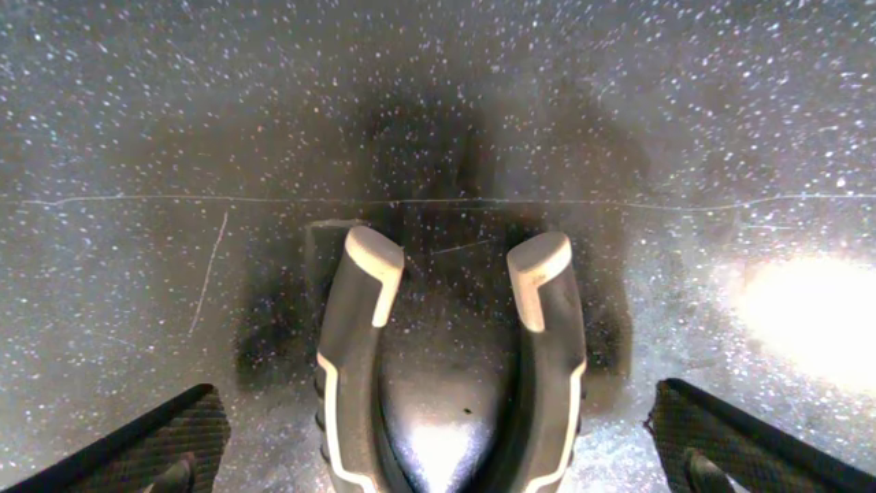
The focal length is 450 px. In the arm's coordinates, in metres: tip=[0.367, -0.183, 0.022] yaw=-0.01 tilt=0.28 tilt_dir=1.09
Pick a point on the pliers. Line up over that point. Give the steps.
Pliers: at (553, 359)
Spot straight below the gripper: (427, 387)
Error right in the picture ≈ 0.025 m
Error up in the picture ≈ 0.014 m
Picture right, in the arm's axes = (cos(yaw), sin(yaw)) = (cos(-0.01), sin(-0.01)) = (1.000, -0.010)
Picture up, in the arm's axes = (-sin(yaw), cos(yaw)) = (0.010, 1.000)
Move = error right · picture right + error up · picture up = 0.025 · (1.000, -0.010) + 0.014 · (0.010, 1.000) = (0.025, 0.014) m
Goal = tip + move = (0.367, -0.183) + (0.025, 0.014) = (0.392, -0.169) m
Distance to move = √(0.025² + 0.014²) = 0.029 m
Lined up before moving (within 0.02 m)? 0.029 ≥ 0.02, so no
